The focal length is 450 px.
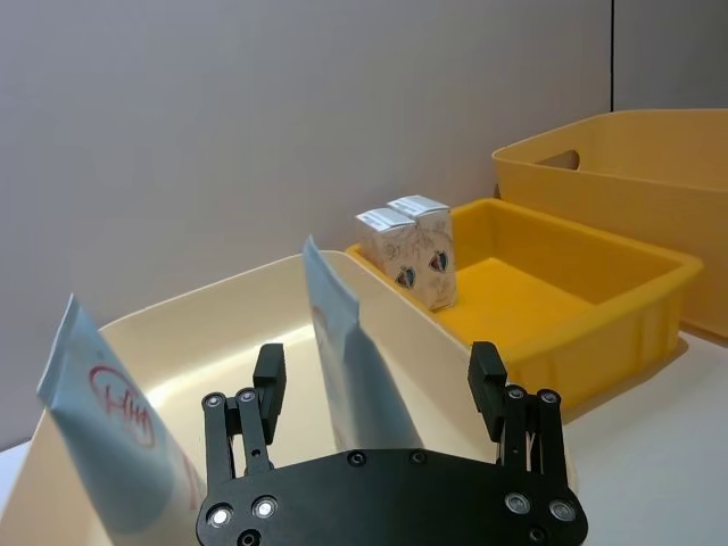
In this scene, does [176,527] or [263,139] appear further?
[263,139]

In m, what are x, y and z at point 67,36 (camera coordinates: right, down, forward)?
(-0.215, -0.174, 0.323)

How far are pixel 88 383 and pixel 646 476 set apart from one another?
0.918 feet

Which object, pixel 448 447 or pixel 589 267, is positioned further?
pixel 589 267

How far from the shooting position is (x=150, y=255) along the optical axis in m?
0.394

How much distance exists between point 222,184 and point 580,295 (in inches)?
13.16

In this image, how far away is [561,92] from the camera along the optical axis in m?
0.500

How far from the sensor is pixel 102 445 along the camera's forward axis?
139mm

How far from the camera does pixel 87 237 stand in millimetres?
370

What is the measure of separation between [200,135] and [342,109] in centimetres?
12.9

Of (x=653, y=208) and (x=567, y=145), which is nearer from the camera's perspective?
(x=653, y=208)

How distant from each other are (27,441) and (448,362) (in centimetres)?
39.3

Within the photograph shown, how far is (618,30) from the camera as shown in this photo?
1.639 ft

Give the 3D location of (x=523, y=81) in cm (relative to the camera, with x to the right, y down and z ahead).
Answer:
(17.2, -20.7, 47.6)

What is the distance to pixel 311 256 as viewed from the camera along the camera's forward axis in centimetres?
17.3

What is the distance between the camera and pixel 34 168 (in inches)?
13.44

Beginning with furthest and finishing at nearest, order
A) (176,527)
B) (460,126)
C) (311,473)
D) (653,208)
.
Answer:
(460,126) > (653,208) > (176,527) > (311,473)

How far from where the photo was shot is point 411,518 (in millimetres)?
107

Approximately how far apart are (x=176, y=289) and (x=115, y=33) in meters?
0.211

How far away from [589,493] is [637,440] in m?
0.051

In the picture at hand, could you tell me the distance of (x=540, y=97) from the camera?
1.612 feet

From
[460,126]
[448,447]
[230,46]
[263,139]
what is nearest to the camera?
[448,447]

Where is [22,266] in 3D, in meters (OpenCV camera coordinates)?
(-0.276, -0.007, 0.359)
